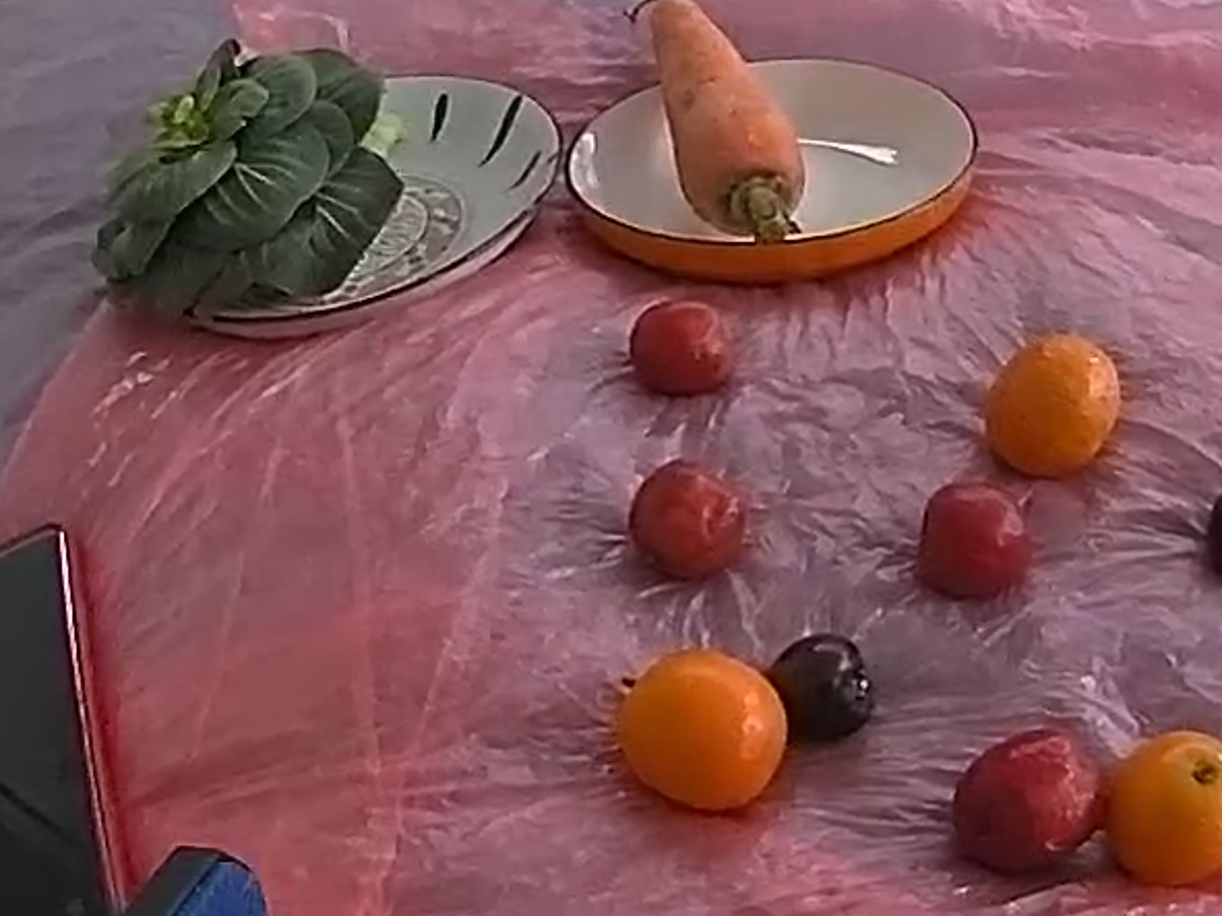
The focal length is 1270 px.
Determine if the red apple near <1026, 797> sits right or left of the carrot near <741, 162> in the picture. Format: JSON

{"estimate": "right"}

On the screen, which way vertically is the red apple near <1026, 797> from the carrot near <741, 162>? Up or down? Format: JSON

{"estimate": "down"}

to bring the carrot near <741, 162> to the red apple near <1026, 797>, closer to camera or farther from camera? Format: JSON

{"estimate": "closer"}

